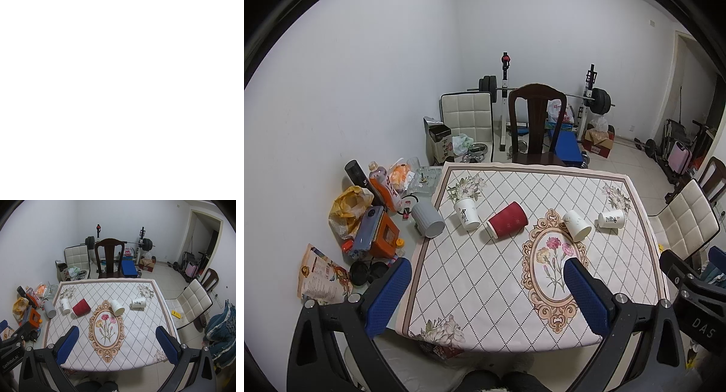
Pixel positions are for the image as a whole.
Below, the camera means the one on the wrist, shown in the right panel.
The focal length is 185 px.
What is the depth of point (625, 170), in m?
1.810
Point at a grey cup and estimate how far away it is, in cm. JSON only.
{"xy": [428, 219], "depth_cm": 54.8}
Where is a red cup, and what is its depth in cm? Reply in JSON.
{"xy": [508, 220], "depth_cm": 54.2}
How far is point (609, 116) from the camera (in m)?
2.004
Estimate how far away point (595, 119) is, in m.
1.806
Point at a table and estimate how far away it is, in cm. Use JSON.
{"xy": [485, 286], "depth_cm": 48.3}
